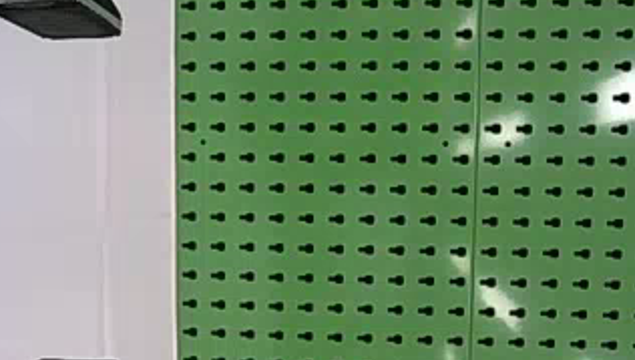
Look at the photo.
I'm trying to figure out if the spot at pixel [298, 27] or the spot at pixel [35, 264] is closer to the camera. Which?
The spot at pixel [35, 264] is the nearer one.
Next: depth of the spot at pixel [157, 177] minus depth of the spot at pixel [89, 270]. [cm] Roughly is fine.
It's 18 cm farther away.
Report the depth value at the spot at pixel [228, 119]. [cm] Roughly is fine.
About 73 cm.
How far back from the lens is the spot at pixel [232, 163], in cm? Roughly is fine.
Around 73 cm.
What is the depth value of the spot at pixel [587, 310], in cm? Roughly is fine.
The spot at pixel [587, 310] sits about 68 cm away.
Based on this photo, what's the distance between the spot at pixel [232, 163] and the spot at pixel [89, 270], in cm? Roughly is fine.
Looks like 29 cm.
